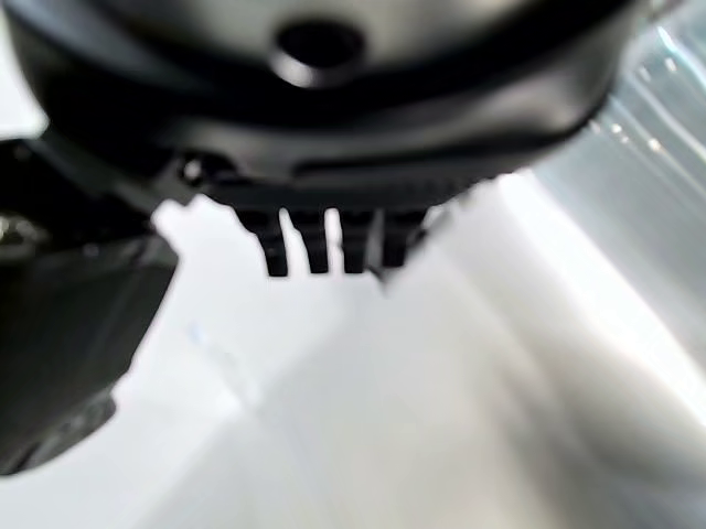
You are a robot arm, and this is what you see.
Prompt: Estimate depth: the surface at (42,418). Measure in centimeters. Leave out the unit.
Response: 6.3

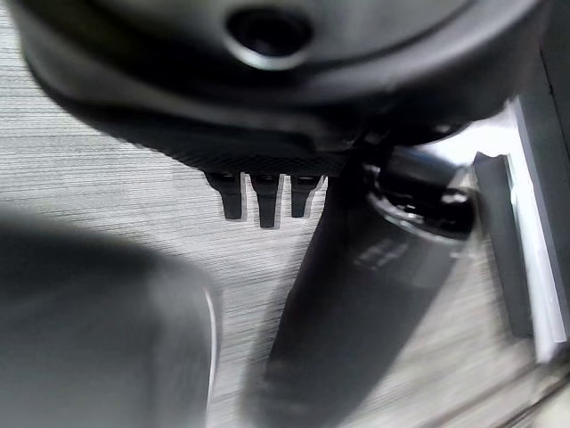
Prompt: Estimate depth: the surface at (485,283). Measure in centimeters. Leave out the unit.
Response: 87.5

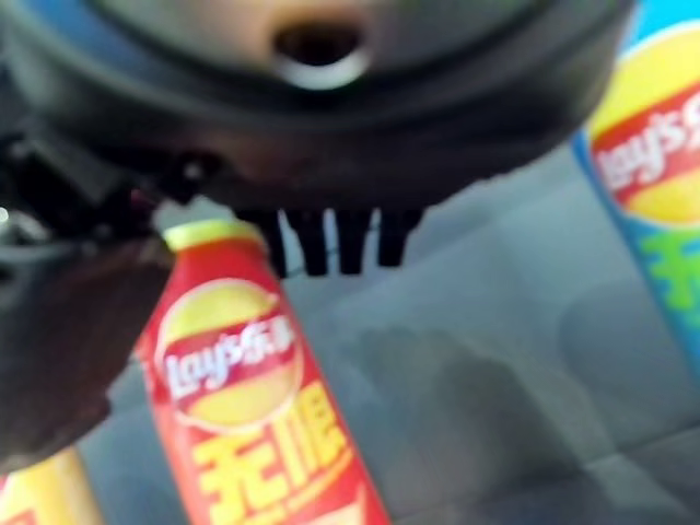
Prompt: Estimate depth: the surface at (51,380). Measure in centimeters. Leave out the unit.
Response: 7.1

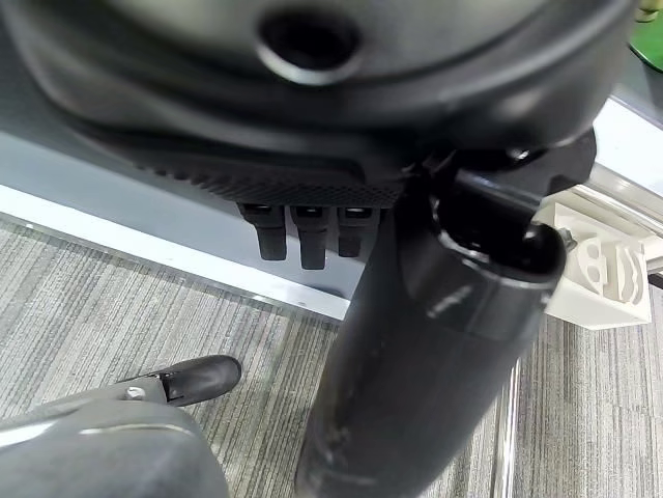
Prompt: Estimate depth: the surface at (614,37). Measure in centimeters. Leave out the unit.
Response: 4.1

